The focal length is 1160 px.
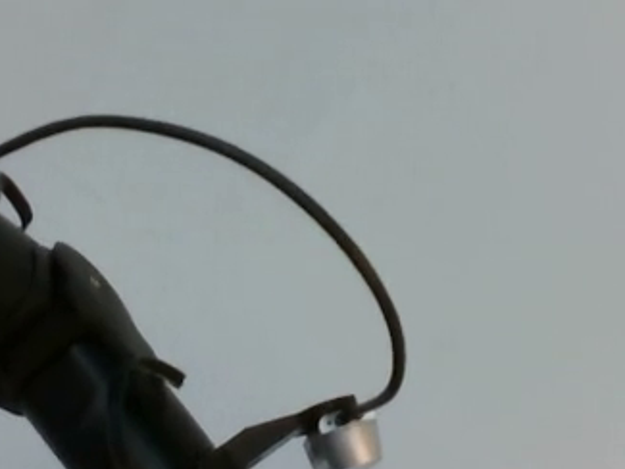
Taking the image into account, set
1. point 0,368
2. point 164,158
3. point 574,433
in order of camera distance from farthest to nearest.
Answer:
1. point 164,158
2. point 574,433
3. point 0,368

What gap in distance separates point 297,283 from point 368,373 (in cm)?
8.6

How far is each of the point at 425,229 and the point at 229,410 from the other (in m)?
0.205

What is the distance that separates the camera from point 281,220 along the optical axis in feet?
2.589

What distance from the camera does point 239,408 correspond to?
793 mm

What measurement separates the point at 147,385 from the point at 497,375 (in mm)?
266

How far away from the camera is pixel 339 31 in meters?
0.738

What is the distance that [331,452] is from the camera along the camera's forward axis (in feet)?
1.634

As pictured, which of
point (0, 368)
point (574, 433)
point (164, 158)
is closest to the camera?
point (0, 368)

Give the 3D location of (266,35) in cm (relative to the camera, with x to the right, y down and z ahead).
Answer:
(-3.0, -12.9, 76.8)

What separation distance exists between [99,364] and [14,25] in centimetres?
51.5

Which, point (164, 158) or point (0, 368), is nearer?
point (0, 368)

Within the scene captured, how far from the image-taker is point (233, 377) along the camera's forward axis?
80.0 cm

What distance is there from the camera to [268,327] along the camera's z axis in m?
0.788

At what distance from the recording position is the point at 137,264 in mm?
860

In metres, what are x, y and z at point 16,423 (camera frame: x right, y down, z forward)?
(-0.255, 0.163, 0.998)

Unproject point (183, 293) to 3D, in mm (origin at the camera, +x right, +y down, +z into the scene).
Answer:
(-93, 42, 835)

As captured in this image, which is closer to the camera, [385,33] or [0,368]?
[0,368]

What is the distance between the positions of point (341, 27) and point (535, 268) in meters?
0.202

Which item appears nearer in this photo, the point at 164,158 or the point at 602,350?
the point at 602,350

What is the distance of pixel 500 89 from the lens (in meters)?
0.671

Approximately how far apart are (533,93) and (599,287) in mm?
116

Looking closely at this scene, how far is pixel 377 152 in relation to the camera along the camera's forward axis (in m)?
0.715
